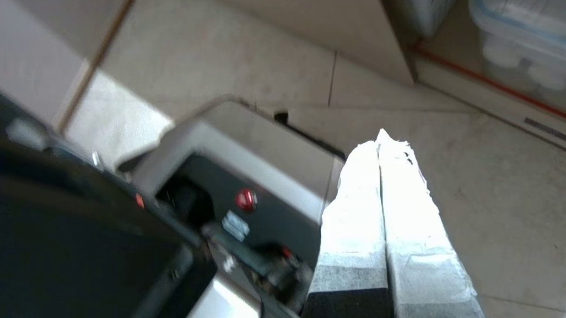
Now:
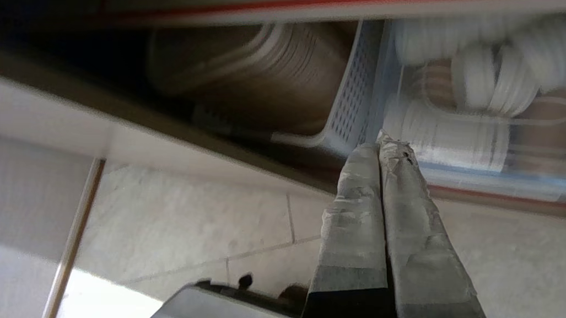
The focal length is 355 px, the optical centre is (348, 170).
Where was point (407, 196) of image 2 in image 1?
on the gripper
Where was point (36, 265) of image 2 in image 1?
[65, 53]
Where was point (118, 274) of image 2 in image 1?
[143, 88]
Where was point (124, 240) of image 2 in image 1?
[155, 57]
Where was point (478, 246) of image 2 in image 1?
[511, 158]
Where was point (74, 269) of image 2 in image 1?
[99, 70]
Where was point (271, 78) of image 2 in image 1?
out of view
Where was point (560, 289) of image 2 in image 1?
out of view
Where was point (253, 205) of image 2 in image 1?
[297, 57]
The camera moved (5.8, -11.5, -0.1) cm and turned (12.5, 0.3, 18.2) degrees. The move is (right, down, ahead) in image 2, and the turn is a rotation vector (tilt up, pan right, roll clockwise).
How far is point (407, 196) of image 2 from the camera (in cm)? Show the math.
Match in image 1: it moves with the camera, so can't triangulate
Estimated depth ≈ 9.6 cm
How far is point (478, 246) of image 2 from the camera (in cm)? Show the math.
Match in image 1: (511, 158)
Lens distortion: small
Corrected for the turn = (511, 158) rotated by (-12.5, -0.3, -18.2) degrees = (509, 184)
Disparity in y = 184 - 246 = -62 px
Pixels from centre = 184 - 170 = 14 px
Depth = (focal length × move down - pixels from centre × move ahead) / disparity = (355 × (-11.5) - 14 × (-0.1)) / (-62) = (-4082.5 - (-1.4)) / (-62) = -4081.1 / (-62) = 65.8 cm
